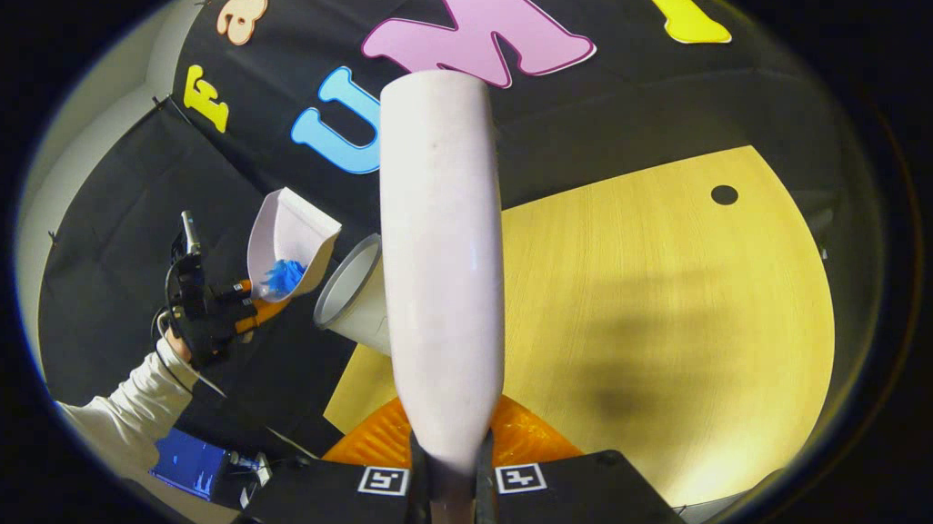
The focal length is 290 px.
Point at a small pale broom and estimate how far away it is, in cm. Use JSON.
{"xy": [442, 263], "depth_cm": 8.5}
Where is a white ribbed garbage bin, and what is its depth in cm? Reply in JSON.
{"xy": [355, 300], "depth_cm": 47.2}
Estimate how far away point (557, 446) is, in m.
0.079
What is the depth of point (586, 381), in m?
0.351
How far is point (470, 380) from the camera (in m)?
0.088
